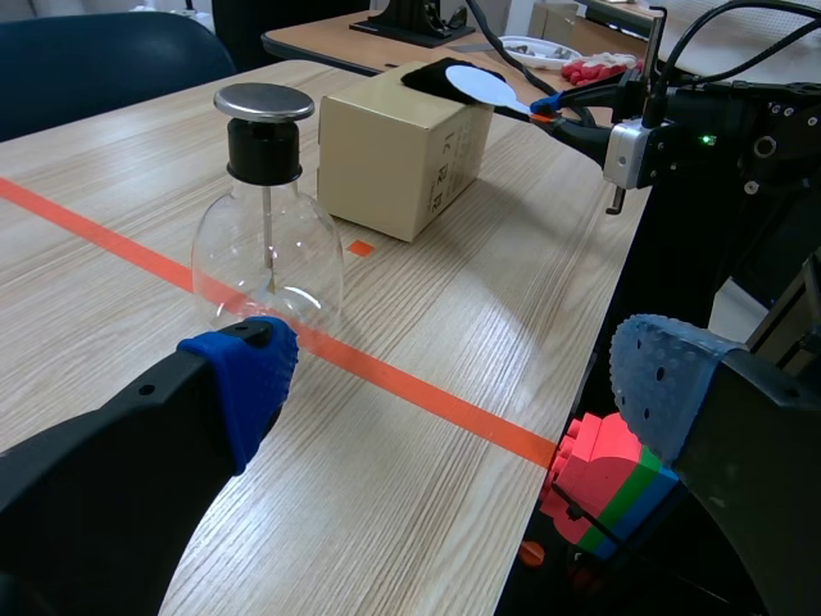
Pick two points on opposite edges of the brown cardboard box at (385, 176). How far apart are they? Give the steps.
Physical size ~ 12.1 cm
Edge pixels: (368, 226), (416, 92)
Size in the image = sqrt((416 - 368)**2 + (226 - 92)**2) = 142 px
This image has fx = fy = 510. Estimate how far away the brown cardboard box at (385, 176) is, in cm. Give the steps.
Depth = focal length * physical size / size in the image = 510 * 12.1 / 142 = 43.5 cm
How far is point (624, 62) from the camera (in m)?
0.93
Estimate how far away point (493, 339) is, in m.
0.37
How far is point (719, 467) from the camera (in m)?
0.09
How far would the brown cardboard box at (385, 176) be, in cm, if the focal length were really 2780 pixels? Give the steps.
Depth = focal length * physical size / size in the image = 2780 * 12.1 / 142 = 236.9 cm
